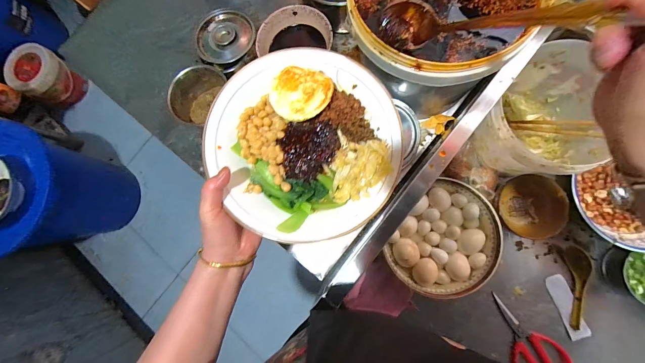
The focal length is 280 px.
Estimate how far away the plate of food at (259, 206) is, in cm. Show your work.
Edges: (201, 145), (403, 146)
Real size ≈ 23.4 cm
Size in pixels = √((403 - 201)² + (146 - 145)²) = 202 px
Depth = focal length × real size / size in pixels = 280 × 23.4 / 202 = 32.4 cm
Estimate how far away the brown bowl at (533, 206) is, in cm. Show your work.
Edges: (496, 205), (569, 205)
Real size ≈ 14.0 cm
Size in pixels = 569 - 496 = 73 px
Depth = focal length × real size / size in pixels = 280 × 14.0 / 73 = 53.7 cm
